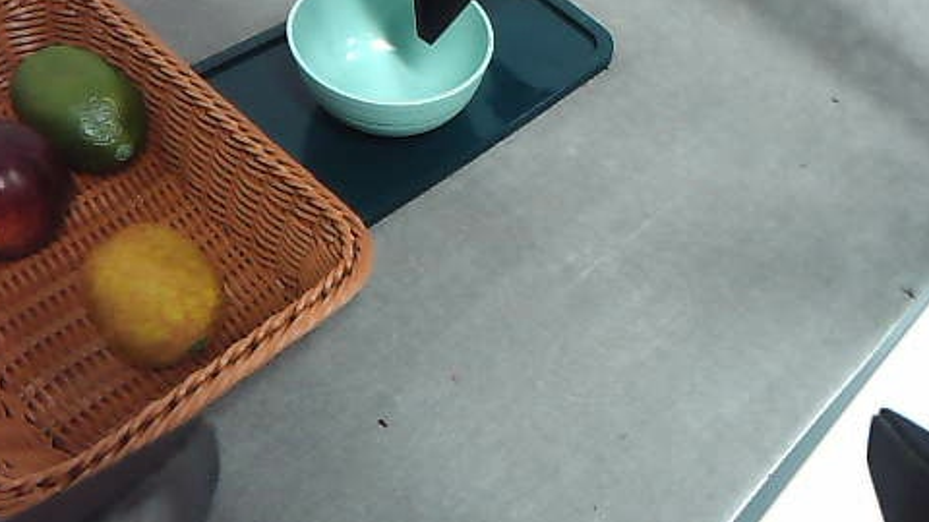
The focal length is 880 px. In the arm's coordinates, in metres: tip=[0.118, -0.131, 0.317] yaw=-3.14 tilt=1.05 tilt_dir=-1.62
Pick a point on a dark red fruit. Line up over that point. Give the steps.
Dark red fruit: at (2, 186)
Spot straight below the gripper: below the image
Gap right in the image ≈ -0.239 m
Gap up in the image ≈ 0.226 m
Image right, in the arm's axes = (cos(yaw), sin(yaw)) = (cos(-3.14), sin(-3.14)) = (-1.000, -0.002)
Image up, in the arm's axes = (-sin(yaw), cos(yaw)) = (0.002, -1.000)
Move = gap right × image right + gap up × image up = -0.239 × (-1.000, -0.002) + 0.226 × (0.002, -1.000) = (0.239, -0.226) m
Target = tip + move = (0.118, -0.131) + (0.239, -0.226) = (0.357, -0.357) m
Distance to move = √(0.239² + (-0.226)²) = 0.329 m
Lined up before moving (within 0.02 m)? 0.329 ≥ 0.02, so no
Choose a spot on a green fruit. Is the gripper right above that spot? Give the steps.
Green fruit: at (82, 107)
Spot straight below the gripper: below the image
Gap right in the image ≈ -0.220 m
Gap up in the image ≈ 0.281 m
Image right, in the arm's axes = (cos(yaw), sin(yaw)) = (cos(-3.14), sin(-3.14)) = (-1.000, -0.002)
Image up, in the arm's axes = (-sin(yaw), cos(yaw)) = (0.002, -1.000)
Move = gap right × image right + gap up × image up = -0.220 × (-1.000, -0.002) + 0.281 × (0.002, -1.000) = (0.221, -0.281) m
Target = tip + move = (0.118, -0.131) + (0.221, -0.281) = (0.339, -0.412) m
Distance to move = √(0.221² + (-0.281)²) = 0.357 m
Lined up (within 0.02 m)? 0.357 ≥ 0.02, so no
